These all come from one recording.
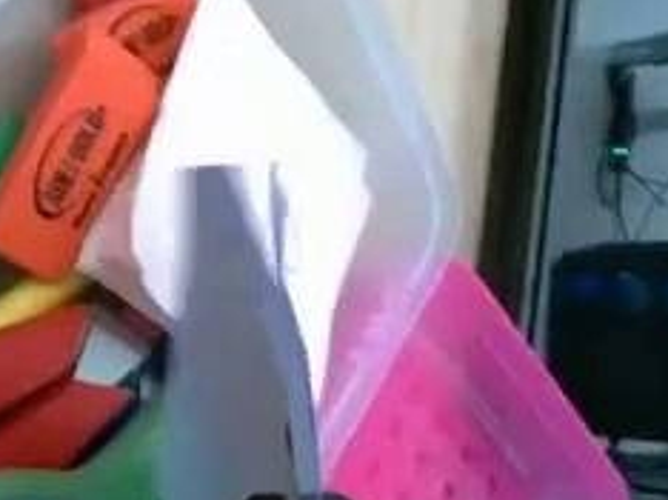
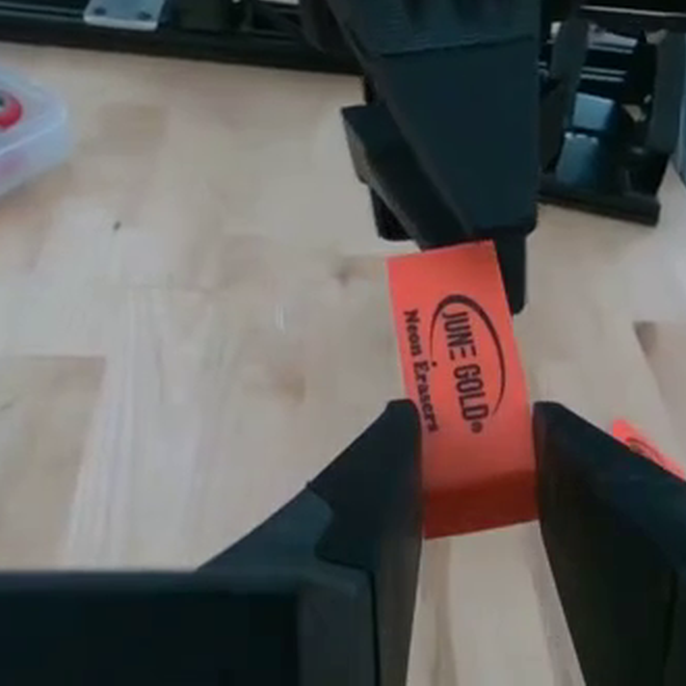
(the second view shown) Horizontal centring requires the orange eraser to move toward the left.
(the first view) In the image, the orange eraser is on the left.
